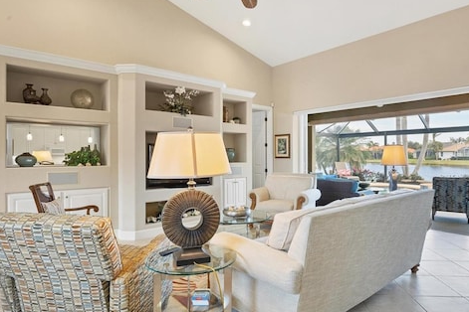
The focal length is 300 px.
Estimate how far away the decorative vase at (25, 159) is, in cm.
408.2
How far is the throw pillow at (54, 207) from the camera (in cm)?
276.2
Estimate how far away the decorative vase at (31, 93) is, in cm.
412.1
